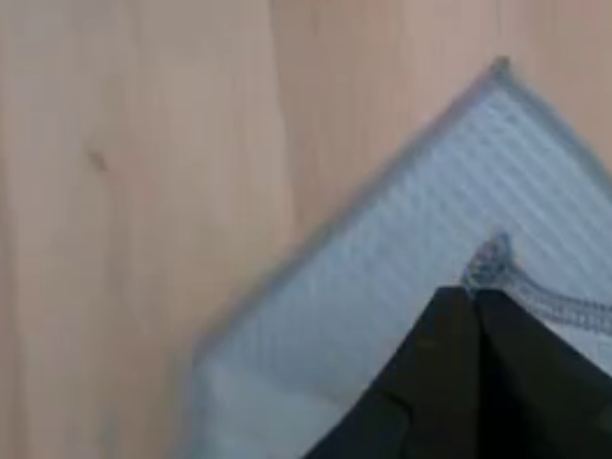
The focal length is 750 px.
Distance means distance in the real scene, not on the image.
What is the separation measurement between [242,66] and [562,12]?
11.9 cm

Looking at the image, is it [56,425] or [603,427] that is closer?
[603,427]

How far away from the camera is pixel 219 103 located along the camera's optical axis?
0.269 m

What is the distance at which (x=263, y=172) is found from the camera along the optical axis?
26.8 cm

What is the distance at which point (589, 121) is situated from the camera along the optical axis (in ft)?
0.870

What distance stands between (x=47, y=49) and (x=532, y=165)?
0.570 feet

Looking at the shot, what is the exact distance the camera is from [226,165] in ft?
0.880

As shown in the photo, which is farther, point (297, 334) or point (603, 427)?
point (297, 334)

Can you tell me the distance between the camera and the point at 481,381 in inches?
3.21

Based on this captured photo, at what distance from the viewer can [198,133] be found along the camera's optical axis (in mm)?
269

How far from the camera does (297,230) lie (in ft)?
0.874

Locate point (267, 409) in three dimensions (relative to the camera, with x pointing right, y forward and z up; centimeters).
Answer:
(-1.2, 26.2, -6.0)

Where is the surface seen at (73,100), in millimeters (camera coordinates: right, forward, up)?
(-79, 271, 44)

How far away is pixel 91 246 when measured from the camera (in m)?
0.268

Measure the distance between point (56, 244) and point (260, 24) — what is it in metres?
0.103

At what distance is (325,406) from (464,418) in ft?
0.650
